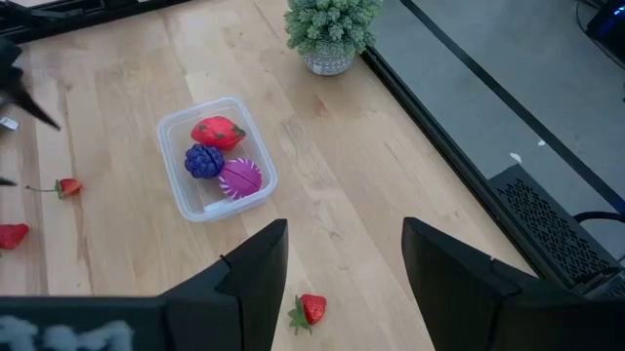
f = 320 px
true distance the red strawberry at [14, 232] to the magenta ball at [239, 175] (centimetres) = 29
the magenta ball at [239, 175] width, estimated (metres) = 0.05
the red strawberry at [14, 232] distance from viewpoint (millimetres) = 387
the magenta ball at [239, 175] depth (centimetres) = 40
